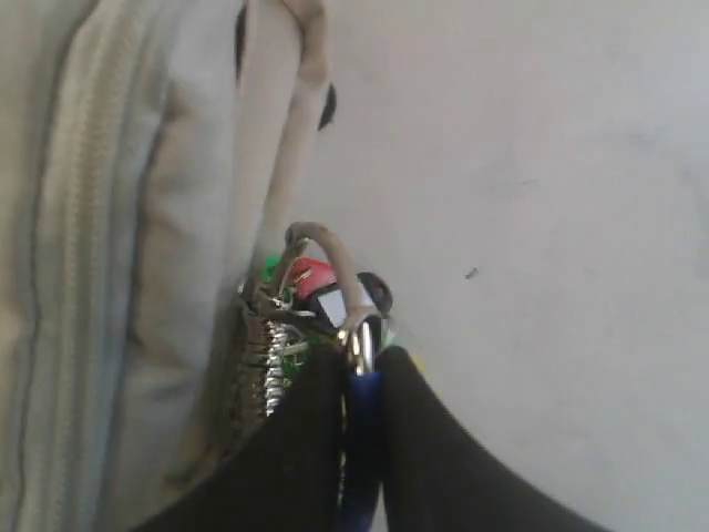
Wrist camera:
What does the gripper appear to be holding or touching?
A blue object with a shiny metal tip.
How much distance separates the camera from the spot at pixel (391, 309)? Don't use digits.
twenty-six centimetres
Is it the case that the spot at pixel (331, 503) is closer to the camera than the spot at pixel (475, 105)?
yes
How much distance separates the camera from the spot at pixel (485, 58)? Don't use digits.
twenty-eight centimetres
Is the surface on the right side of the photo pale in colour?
Yes, it is pale.
Has the spot @ (532, 222) got more than 12 centimetres of space between it and the camera?
yes
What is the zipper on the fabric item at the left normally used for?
It is normally used to open and close the fabric item.
